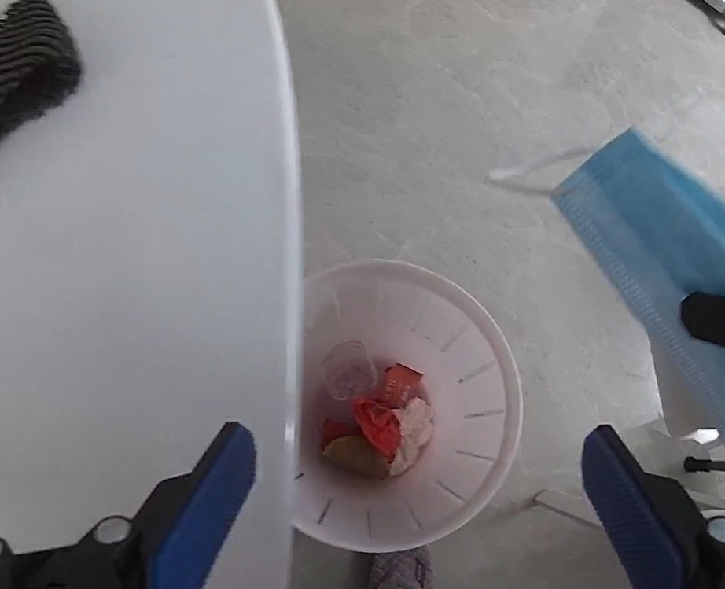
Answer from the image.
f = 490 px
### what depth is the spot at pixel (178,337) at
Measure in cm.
It's about 18.2 cm away.

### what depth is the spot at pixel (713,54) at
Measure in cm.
It's about 131.3 cm away.

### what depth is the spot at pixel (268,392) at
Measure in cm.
It's about 17.8 cm away.

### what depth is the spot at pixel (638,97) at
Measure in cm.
It's about 118.4 cm away.

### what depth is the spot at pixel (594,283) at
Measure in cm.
It's about 99.3 cm away.

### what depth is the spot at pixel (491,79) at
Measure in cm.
It's about 115.1 cm away.

